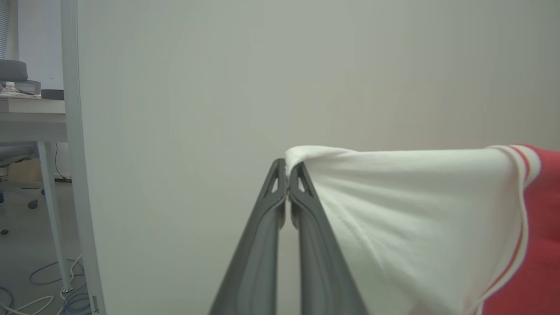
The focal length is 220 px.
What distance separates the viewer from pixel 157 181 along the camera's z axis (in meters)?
0.300

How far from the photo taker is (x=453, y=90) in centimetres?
26.3

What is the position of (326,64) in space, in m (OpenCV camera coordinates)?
(0.059, -0.107, 0.264)

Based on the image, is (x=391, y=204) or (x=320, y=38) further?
(x=320, y=38)

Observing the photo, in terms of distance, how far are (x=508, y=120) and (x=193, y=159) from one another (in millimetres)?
426

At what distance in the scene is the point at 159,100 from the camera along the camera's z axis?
0.282 m

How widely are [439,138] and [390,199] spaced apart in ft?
0.638

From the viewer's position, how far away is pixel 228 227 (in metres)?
0.304

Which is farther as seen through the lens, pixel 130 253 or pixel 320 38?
pixel 130 253

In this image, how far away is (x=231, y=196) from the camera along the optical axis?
0.297m

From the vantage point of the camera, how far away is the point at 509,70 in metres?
0.261

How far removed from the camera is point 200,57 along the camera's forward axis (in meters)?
0.267

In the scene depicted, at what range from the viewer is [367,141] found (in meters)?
0.278

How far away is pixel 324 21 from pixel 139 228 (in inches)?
15.04

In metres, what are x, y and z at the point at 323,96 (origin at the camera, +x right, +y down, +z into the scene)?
(0.057, -0.068, 0.270)

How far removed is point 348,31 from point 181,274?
1.345 ft

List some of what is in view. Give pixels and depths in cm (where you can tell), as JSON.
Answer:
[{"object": "floor", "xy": [29, 245]}, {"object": "garment", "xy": [411, 210], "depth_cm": 14.4}, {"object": "desk", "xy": [30, 113]}, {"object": "white post", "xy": [72, 131], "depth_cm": 27.9}, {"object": "pale panel", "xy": [306, 78], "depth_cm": 26.7}]

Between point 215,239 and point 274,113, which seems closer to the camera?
point 274,113
